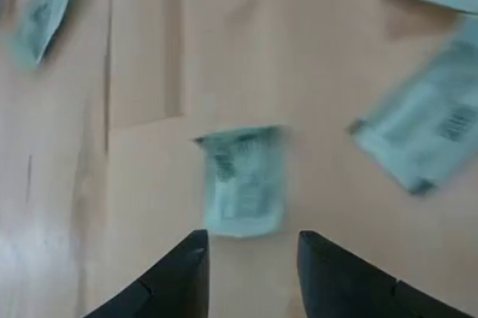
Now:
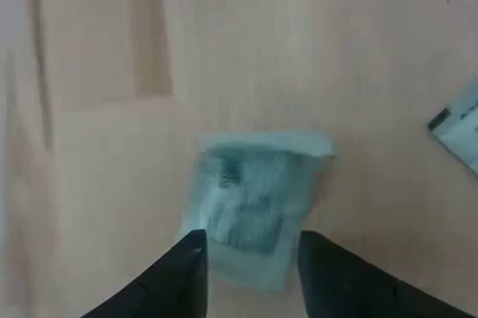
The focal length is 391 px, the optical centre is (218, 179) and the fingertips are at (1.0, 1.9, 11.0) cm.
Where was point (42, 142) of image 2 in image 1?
[103, 149]
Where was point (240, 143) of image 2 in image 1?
[228, 131]
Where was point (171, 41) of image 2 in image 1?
[186, 76]
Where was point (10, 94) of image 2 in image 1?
[87, 118]
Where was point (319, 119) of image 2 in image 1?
[279, 123]
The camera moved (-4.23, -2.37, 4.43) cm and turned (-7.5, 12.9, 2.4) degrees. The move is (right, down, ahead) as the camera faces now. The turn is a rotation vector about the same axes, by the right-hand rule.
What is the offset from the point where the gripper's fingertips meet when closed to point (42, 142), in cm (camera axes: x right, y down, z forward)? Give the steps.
In image 1: (103, 149)
Lens distortion: small
With the camera's turn undone = (103, 149) rotated by (7.5, -12.9, -2.4) degrees = (-7, 98)
Shift in x = -7 − 42 = -49 px
Pixels from centre = -7 − 218 = -225 px
Depth = (focal length × move right − pixels from centre × move ahead) / shift = (391 × (-4.23) − (-225) × 4.43) / (-49) = (-1653.93 − (-996.75)) / (-49) = -657.18 / (-49) = 13.4 cm
Right of the camera = (x − centre x) × depth / focal length = (42 − 218) × 13.4 / 391 = -6.0 cm
Down from the camera = (y − centre y) × depth / focal length = (142 − 179) × 13.4 / 391 = -1.3 cm
Offset = (right, down, depth) − fingertips = (-6.0, -1.3, 13.4) − (1.0, 1.9, 11.0) = (-7.0, -3.2, 2.4) cm
Would closing now pinch that exact spot? no
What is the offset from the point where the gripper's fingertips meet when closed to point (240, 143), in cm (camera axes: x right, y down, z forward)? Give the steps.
In image 1: (228, 131)
Lens distortion: small
With the camera's turn undone = (228, 131) rotated by (7.5, -12.9, -2.4) degrees = (135, 78)
Shift in x = 135 − 240 = -105 px
Pixels from centre = 135 − 218 = -83 px
Depth = (focal length × move right − pixels from centre × move ahead) / shift = (391 × (-4.23) − (-83) × 4.43) / (-105) = (-1653.93 − (-367.69)) / (-105) = -1286.24 / (-105) = 12.2 cm
Right of the camera = (x − centre x) × depth / focal length = (240 − 218) × 12.2 / 391 = 0.7 cm
Down from the camera = (y − centre y) × depth / focal length = (143 − 179) × 12.2 / 391 = -1.1 cm
Offset = (right, down, depth) − fingertips = (0.7, -1.1, 12.2) − (1.0, 1.9, 11.0) = (-0.3, -3.0, 1.2) cm
Would closing now pinch that exact spot? no
